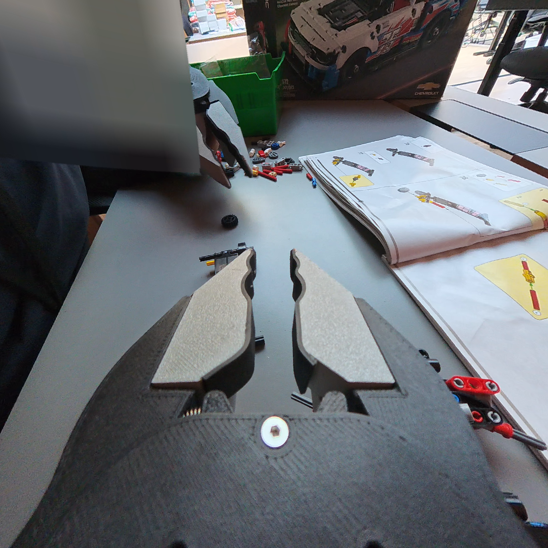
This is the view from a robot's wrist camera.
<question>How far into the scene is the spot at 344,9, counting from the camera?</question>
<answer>18.4 in.</answer>
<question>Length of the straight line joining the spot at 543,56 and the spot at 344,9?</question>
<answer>81.1 in.</answer>
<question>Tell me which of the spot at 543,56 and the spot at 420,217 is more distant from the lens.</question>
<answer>The spot at 543,56.</answer>
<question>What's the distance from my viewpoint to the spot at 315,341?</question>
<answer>3.0 in.</answer>
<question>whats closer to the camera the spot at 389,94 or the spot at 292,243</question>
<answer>The spot at 292,243.</answer>
